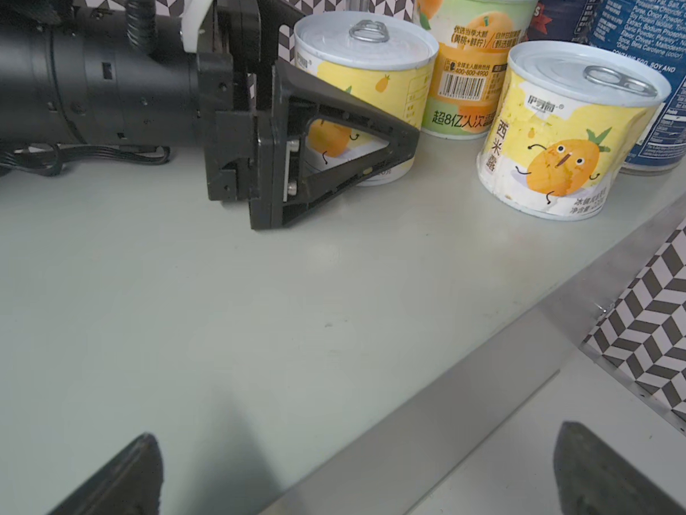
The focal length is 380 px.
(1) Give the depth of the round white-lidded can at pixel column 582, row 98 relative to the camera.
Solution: approximately 16.9 centimetres
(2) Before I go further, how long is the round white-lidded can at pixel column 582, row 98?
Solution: approximately 9.5 centimetres
